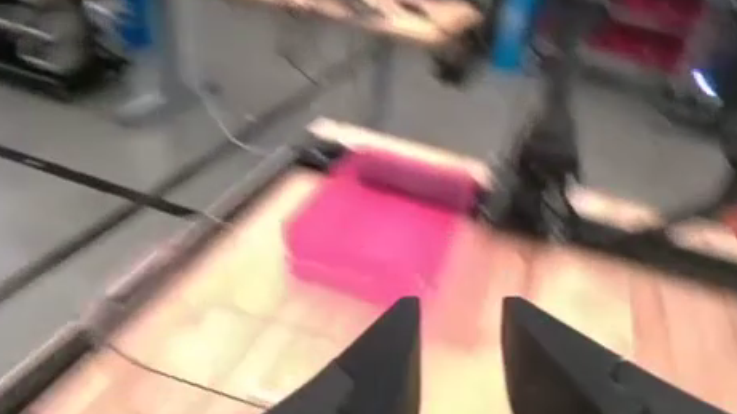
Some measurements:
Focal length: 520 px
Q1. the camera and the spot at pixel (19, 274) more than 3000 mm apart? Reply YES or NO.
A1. NO

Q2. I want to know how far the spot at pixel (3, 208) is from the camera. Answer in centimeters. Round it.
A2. 208 cm

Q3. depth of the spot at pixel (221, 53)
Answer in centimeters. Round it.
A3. 377 cm

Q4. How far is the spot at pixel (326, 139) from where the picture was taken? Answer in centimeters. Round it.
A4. 91 cm

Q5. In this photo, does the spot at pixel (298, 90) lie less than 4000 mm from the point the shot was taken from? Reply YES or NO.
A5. YES

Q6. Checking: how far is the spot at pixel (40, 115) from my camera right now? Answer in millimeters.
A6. 2722 mm

